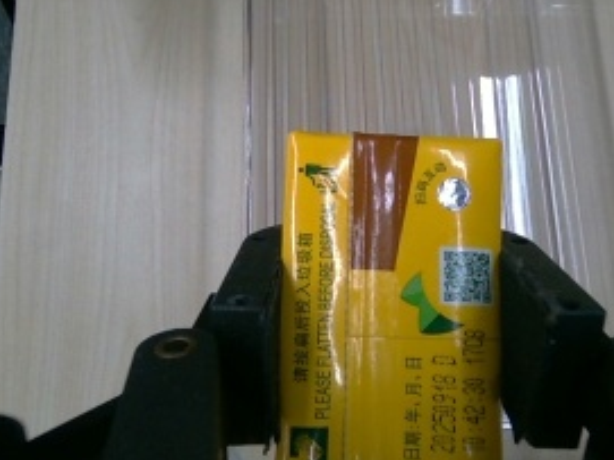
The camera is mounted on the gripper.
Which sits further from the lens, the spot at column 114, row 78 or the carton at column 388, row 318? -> I think the spot at column 114, row 78.
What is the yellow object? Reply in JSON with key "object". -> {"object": "drink carton"}
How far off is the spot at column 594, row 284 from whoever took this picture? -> Around 9.5 in.
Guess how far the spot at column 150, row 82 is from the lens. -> I'd say 10.7 in.
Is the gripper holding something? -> Yes, it is.
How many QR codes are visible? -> Just one
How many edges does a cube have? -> Twelve edges
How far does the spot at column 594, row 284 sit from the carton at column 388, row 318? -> roughly 8.4 in
